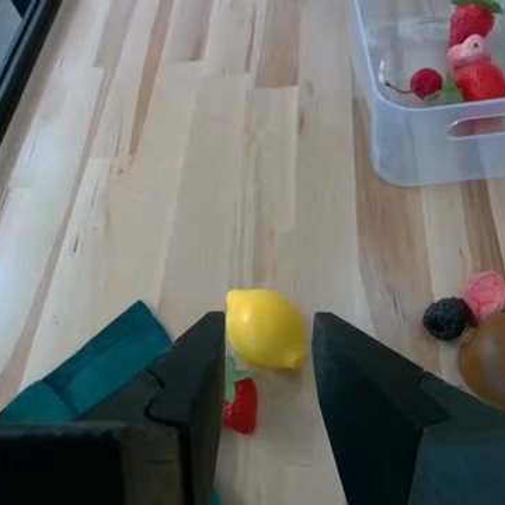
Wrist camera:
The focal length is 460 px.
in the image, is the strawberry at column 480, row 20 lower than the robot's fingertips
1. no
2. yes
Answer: 1.
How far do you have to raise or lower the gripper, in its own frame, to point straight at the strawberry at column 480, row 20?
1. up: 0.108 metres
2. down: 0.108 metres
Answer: 1.
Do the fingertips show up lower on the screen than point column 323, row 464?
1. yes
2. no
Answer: 2.
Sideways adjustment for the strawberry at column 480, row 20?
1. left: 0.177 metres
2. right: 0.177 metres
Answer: 2.
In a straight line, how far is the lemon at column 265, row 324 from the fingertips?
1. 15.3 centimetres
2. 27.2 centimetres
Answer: 1.
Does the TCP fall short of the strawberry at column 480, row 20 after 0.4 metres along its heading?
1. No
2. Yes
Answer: 1.
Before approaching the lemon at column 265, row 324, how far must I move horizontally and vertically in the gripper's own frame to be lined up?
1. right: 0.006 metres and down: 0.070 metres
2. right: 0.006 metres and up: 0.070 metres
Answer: 1.
